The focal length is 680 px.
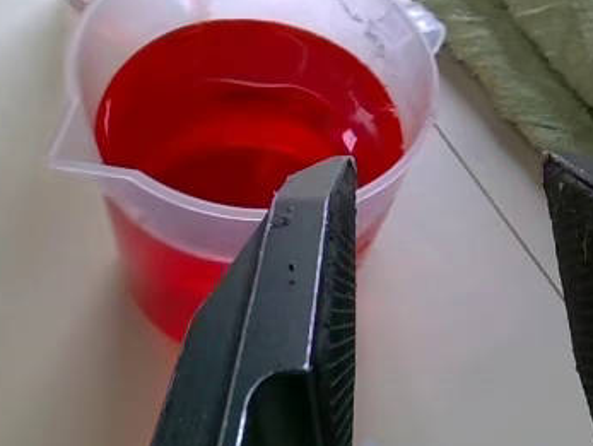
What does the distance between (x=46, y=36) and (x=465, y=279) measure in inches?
7.52

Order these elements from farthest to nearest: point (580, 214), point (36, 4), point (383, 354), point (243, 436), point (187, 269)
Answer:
point (36, 4) > point (383, 354) > point (187, 269) > point (580, 214) > point (243, 436)

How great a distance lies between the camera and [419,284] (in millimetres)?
248

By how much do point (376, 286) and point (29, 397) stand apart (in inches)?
4.50

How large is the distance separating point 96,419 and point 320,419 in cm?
16.6

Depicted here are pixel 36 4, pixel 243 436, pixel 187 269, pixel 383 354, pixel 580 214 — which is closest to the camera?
pixel 243 436

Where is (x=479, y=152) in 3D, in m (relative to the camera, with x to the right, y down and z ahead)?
(0.078, -0.030, 0.285)

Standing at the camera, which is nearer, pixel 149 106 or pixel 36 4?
pixel 149 106

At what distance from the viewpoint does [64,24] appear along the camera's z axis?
0.935ft

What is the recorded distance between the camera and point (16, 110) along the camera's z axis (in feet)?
0.860

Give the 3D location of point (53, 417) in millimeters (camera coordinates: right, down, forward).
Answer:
(-70, 56, 214)

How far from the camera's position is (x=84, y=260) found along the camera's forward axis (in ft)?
0.785

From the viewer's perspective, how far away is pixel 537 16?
11.78 inches

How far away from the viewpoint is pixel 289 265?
0.232ft

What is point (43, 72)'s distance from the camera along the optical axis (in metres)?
0.272

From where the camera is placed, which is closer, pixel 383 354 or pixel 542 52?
pixel 383 354

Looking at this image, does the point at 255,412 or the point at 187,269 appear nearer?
the point at 255,412

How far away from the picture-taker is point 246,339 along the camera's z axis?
6.4 cm

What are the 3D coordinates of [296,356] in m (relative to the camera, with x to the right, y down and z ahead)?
(0.000, 0.012, 0.062)

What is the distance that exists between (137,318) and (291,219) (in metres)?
0.167

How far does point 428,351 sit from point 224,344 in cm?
18.0

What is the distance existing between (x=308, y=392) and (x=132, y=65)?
15.3cm

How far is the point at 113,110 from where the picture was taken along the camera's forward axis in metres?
0.192
